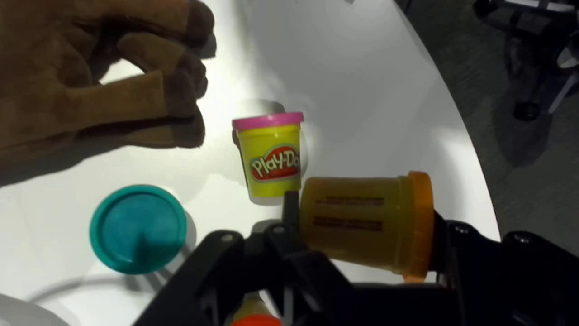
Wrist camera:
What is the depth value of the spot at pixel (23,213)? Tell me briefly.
About 8.7 inches.
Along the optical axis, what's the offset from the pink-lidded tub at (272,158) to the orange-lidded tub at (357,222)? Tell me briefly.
Roughly -3.1 inches.
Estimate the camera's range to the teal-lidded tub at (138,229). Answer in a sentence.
I'd estimate 7.6 inches.
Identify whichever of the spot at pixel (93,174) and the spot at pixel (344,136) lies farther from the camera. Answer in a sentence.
The spot at pixel (344,136) is more distant.
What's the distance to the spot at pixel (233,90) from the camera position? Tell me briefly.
About 10.0 inches from the camera.
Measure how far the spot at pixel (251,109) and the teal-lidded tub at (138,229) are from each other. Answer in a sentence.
It's about 4.6 inches.
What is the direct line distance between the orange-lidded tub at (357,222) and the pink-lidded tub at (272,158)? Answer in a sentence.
The distance is about 3.6 inches.
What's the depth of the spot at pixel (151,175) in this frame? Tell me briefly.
Estimated at 9.4 inches.
